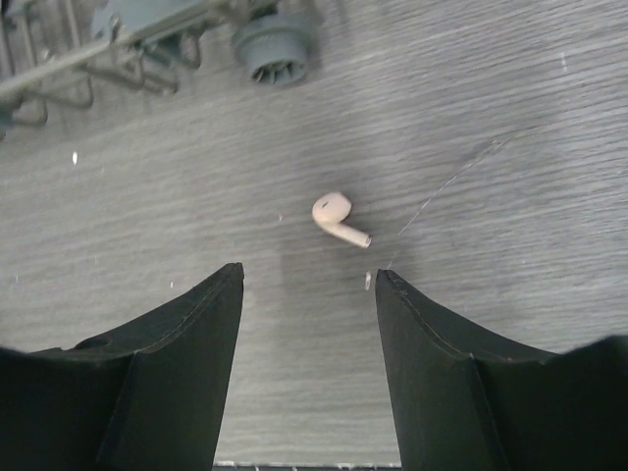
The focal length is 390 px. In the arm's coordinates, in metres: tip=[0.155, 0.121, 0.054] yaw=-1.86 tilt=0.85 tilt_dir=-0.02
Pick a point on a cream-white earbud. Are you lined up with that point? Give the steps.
Cream-white earbud: pixel (332, 208)
Where the gripper would land, going straight down: (335, 265)
Gap right in the image ≈ 0.001 m
Gap up in the image ≈ 0.028 m
Image right, in the arm's axes = (cos(yaw), sin(yaw)) = (cos(-1.86), sin(-1.86)) = (-0.285, -0.958)
Image up, in the arm's axes = (-sin(yaw), cos(yaw)) = (0.958, -0.285)
Move = gap right · image right + gap up · image up = 0.001 · (-0.285, -0.958) + 0.028 · (0.958, -0.285) = (0.027, -0.009) m
Goal = tip + move = (0.155, 0.121) + (0.027, -0.009) = (0.182, 0.112) m
Length of the move = √(0.027² + (-0.009)²) = 0.028 m
Lined up (within 0.02 m)? 0.028 ≥ 0.02, so no
